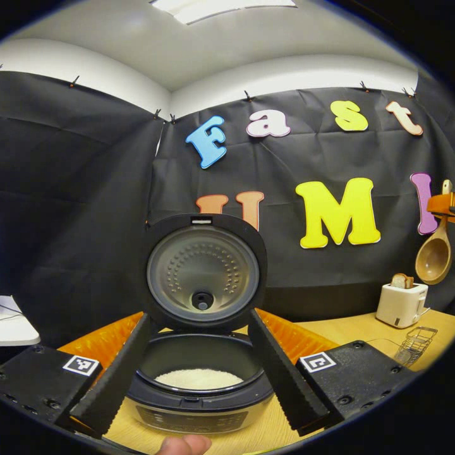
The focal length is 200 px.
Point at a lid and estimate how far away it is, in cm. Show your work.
Pixel: (206, 253)
Endpoints: (146, 272), (265, 272)
Apparent span = 265 − 146 = 119 px
True span ≈ 20.3 cm
Depth = focal length × true span ÷ apparent span = 200 × 20.3 ÷ 119 = 34.1 cm
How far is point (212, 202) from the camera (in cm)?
93.5
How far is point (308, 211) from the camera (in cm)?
68.6
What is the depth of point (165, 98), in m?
1.708
